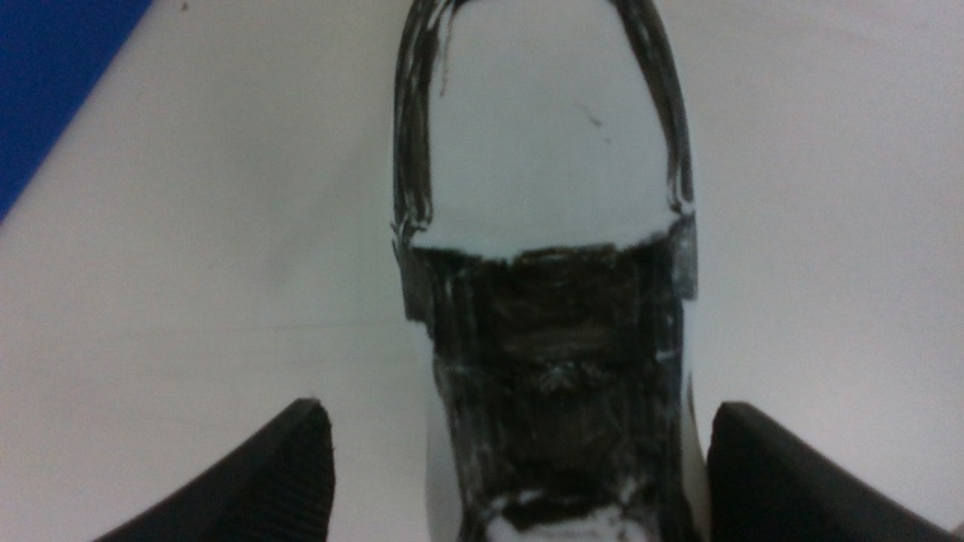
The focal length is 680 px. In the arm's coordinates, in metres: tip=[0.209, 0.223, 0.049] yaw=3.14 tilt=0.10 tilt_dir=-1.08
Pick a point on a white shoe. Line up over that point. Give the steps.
White shoe: pixel (544, 226)
Where the gripper would land: (514, 458)
Offset right in the picture: about 0.004 m
Offset up in the picture: about 0.043 m
Picture right, in the arm's axes = (cos(yaw), sin(yaw)) = (cos(3.14), sin(3.14)) = (-1.000, 0.002)
Picture up, in the arm's axes = (-sin(yaw), cos(yaw)) = (-0.002, -1.000)
Move = offset right * picture right + offset up * picture up = 0.004 * (-1.000, 0.002) + 0.043 * (-0.002, -1.000) = (-0.004, -0.043) m
New position = tip + move = (0.209, 0.223) + (-0.004, -0.043) = (0.205, 0.180) m
Distance to move = sqrt((-0.004)^2 + (-0.043)^2) = 0.043 m
Lined up before the move (within 0.02 m)? 0.043 >= 0.02, so no
